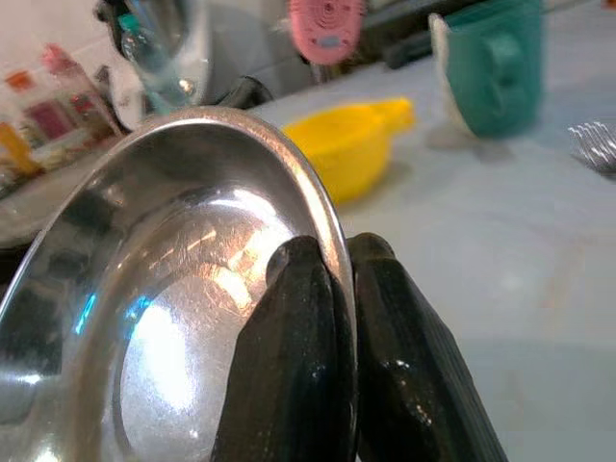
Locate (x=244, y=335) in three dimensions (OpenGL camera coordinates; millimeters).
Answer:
(-11, -19, -67)

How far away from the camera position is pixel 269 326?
0.212ft

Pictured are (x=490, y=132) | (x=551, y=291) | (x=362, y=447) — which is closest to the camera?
(x=362, y=447)

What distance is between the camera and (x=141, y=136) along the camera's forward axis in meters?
0.142

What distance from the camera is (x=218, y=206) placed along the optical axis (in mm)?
152

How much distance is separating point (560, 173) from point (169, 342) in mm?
245

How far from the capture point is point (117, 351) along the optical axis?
0.163 metres

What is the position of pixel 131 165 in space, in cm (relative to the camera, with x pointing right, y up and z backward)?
(-7.0, 2.3, -15.4)

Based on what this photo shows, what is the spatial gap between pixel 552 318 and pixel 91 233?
203 mm

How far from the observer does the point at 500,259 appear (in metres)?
0.209

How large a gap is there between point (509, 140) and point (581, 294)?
0.545ft

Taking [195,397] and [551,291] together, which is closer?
[195,397]

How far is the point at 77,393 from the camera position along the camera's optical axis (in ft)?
0.523

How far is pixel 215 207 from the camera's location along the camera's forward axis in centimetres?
15.3

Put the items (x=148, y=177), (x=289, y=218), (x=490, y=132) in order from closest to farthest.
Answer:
(x=289, y=218) < (x=148, y=177) < (x=490, y=132)

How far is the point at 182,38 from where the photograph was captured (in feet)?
2.889

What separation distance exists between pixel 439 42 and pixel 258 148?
0.815 feet

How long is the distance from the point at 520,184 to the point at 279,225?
190mm

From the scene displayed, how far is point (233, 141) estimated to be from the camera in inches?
4.85

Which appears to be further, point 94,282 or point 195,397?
point 94,282

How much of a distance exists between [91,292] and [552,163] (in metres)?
0.282

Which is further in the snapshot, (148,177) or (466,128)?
(466,128)

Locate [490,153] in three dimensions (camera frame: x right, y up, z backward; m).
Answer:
(0.139, 0.054, -0.299)
